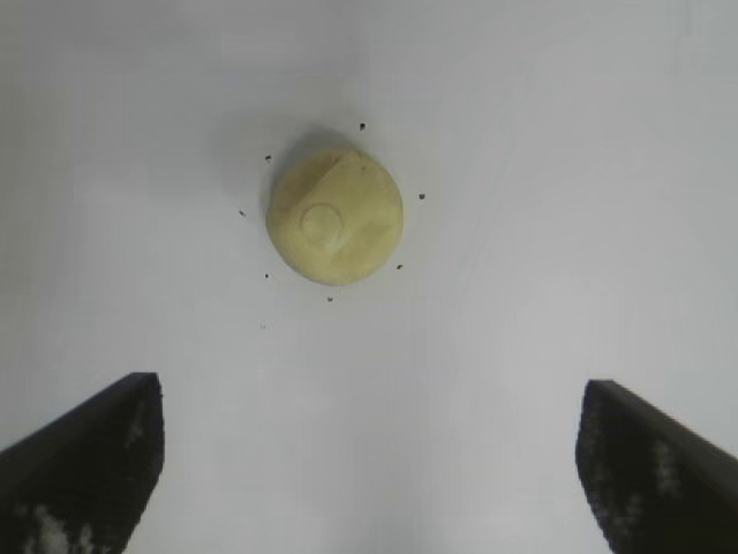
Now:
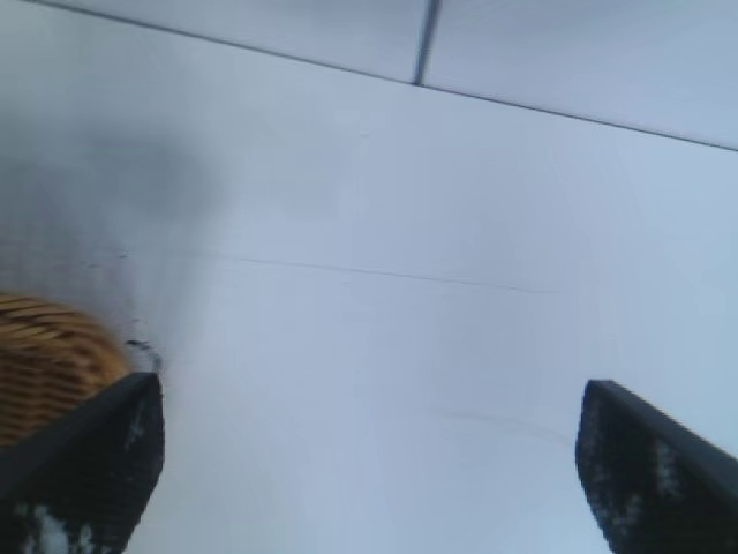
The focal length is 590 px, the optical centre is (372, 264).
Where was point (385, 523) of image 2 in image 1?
[159, 116]
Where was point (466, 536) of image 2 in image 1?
[245, 111]
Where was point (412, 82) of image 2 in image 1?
out of view
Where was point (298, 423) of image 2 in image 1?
out of view
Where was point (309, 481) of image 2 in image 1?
[69, 90]
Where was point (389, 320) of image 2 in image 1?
out of view
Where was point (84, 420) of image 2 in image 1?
on the gripper
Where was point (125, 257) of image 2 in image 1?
out of view
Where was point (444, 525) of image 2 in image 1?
[220, 105]
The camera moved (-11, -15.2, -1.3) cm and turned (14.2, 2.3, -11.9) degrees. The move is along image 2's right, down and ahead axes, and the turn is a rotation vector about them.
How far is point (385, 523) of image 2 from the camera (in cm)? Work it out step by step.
Match in image 1: (159, 116)
Lens distortion: small
Corrected for the turn = (159, 116) rotated by (-14.2, -2.3, 11.9) degrees = (160, 221)
Shift in y = 221 - 523 = -302 px
Pixels from centre = 221 - 264 = -43 px
Depth = (focal length · move down - pixels from centre · move ahead) / shift = (590 · (-15.2) - (-43) · (-1.3)) / (-302) = (-8968 - 55.9) / (-302) = -9023.9 / (-302) = 29.9 cm
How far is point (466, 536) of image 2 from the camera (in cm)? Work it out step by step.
Match in image 1: (245, 111)
Lens distortion: small
Corrected for the turn = (245, 111) rotated by (-14.2, -2.3, 11.9) degrees = (244, 234)
Shift in y = 234 - 536 = -302 px
Pixels from centre = 234 - 264 = -30 px
Depth = (focal length · move down - pixels from centre · move ahead) / shift = (590 · (-15.2) - (-30) · (-1.3)) / (-302) = (-8968 - 39) / (-302) = -9007 / (-302) = 29.8 cm
